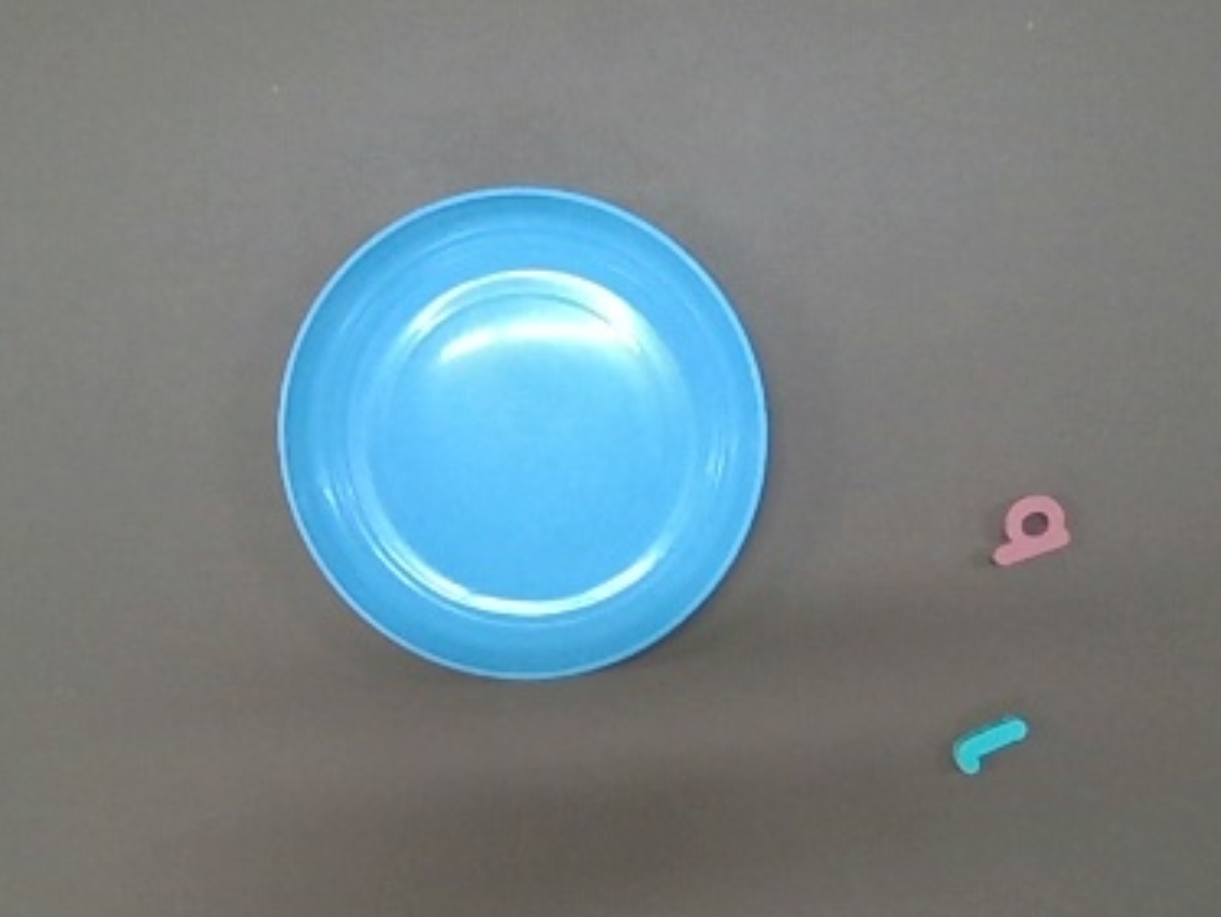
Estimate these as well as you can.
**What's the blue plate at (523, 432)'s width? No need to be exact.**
Approx. 0.20 m.

